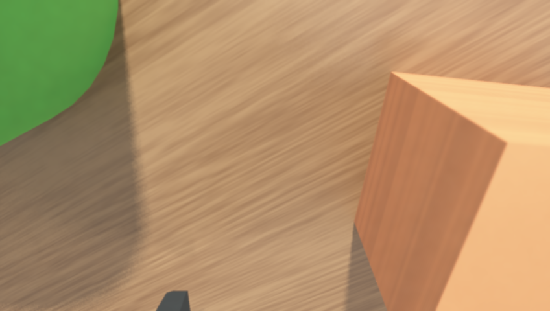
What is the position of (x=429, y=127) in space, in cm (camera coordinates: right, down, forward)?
(3.2, -0.6, 7.0)

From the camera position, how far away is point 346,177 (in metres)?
0.108

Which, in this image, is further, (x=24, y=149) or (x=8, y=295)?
(x=8, y=295)

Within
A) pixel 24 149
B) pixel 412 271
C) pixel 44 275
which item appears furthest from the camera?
pixel 44 275

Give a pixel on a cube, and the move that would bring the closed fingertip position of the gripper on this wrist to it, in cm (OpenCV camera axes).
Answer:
[459,196], offset (2.2, -3.7, -4.4)

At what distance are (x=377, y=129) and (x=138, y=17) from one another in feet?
0.241

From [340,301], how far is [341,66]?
0.091 m

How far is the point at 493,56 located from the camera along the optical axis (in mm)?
93

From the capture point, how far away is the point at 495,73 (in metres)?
0.095

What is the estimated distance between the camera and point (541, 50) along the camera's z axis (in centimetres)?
9.2

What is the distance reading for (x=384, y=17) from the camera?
0.290 feet

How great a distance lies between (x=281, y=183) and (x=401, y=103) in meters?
0.044

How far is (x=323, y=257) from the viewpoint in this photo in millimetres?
123

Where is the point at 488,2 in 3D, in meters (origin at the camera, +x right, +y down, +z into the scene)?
(0.055, -0.040, 0.087)

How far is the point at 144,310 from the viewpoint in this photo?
0.436 ft

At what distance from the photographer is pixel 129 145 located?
103 millimetres

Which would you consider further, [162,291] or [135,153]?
[162,291]

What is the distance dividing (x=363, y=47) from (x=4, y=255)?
0.463 feet
